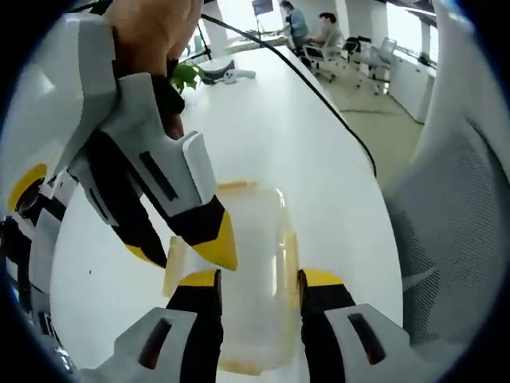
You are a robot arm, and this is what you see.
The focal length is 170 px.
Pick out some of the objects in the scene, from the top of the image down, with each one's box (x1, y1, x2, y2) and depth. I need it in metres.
green potted plant: [171, 63, 204, 94], 0.418 m
clear plastic container: [163, 183, 300, 375], 0.154 m

